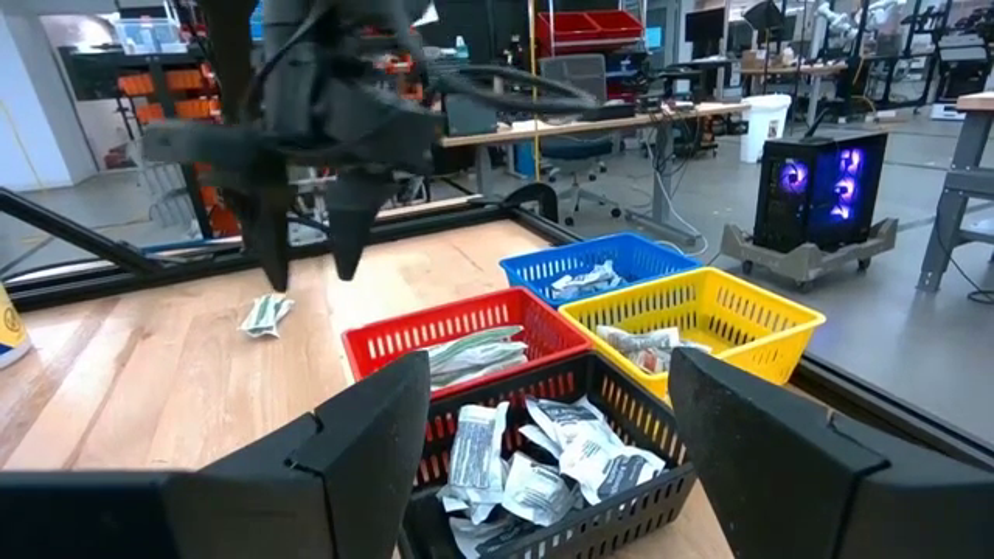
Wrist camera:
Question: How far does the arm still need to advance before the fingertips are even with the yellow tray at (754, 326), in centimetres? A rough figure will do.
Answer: approximately 26 centimetres

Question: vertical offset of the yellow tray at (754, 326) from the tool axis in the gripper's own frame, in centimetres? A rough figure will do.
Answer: 11 centimetres down

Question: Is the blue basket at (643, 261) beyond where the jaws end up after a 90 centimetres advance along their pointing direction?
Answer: no

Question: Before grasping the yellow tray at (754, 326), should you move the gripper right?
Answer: yes

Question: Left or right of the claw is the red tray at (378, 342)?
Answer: left

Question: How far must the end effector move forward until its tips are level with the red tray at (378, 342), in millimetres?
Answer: approximately 248 millimetres

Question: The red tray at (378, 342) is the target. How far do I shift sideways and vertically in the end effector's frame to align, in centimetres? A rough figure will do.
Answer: 10 centimetres to the left, 12 centimetres down

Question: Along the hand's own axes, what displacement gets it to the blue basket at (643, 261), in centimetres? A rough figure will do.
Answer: 13 centimetres to the right, 10 centimetres down, 38 centimetres forward

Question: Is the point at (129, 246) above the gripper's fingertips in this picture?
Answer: yes

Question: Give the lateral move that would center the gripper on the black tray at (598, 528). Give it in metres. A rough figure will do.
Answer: 0.04 metres to the right

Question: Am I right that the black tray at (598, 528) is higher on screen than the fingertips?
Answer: no

